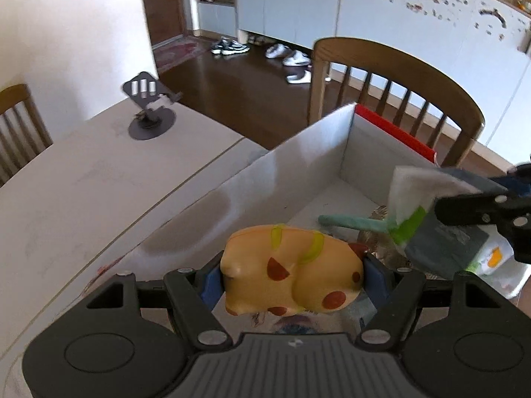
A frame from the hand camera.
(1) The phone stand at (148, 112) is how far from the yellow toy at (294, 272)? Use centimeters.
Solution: Estimated: 33.6 centimeters.
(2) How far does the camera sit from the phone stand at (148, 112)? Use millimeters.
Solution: Roughly 343 millimeters from the viewpoint.
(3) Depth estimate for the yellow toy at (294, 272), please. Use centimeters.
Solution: The camera is 12.0 centimeters from the yellow toy at (294, 272).
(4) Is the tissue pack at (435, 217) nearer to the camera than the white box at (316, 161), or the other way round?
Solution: The tissue pack is the nearer one.
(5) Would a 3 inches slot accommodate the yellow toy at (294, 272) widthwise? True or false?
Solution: true
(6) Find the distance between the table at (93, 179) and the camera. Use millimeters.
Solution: About 320 millimeters from the camera.
